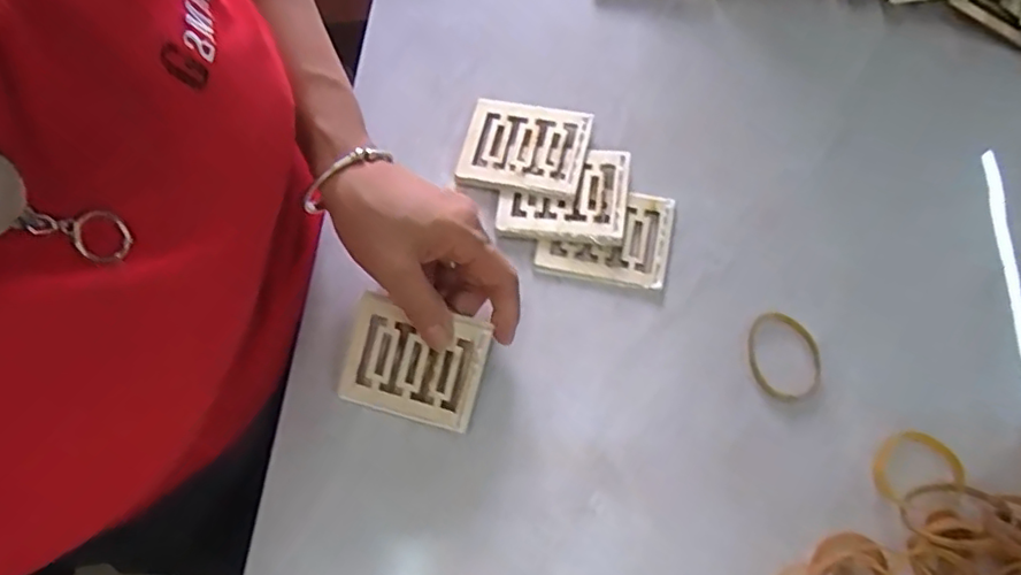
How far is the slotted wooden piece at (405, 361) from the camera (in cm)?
39.0
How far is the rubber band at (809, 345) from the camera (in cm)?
39.8
